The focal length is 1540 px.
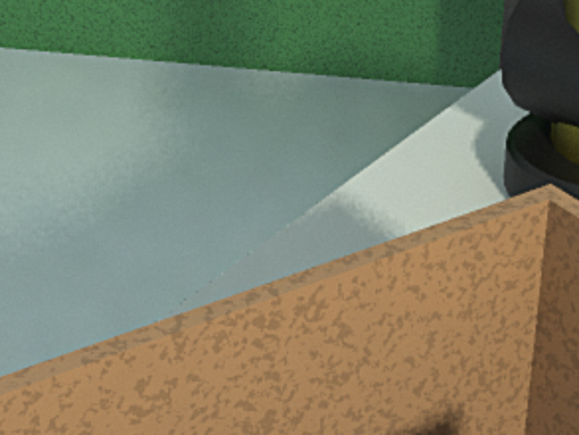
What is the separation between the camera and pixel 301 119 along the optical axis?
2777mm

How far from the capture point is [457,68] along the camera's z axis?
113.40 inches

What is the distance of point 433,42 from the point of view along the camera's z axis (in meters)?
2.864

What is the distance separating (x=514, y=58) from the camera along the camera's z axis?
3.188 ft

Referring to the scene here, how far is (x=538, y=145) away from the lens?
99.8 cm

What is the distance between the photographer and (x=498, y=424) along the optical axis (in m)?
0.712

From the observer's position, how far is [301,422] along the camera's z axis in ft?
2.084
